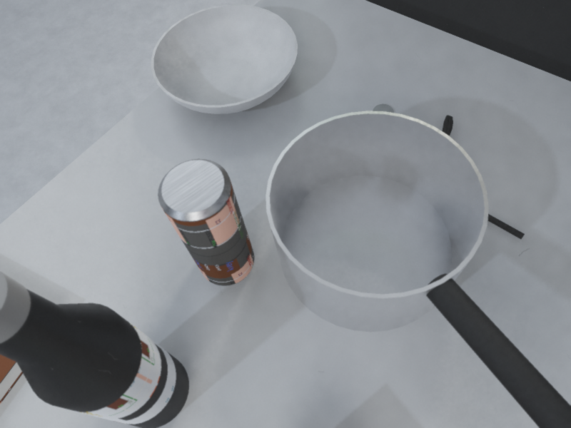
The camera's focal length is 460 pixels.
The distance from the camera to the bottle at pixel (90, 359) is 0.242 m.
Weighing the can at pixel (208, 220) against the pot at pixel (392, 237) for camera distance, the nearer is the can.
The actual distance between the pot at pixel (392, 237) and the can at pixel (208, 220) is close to 0.196 m.
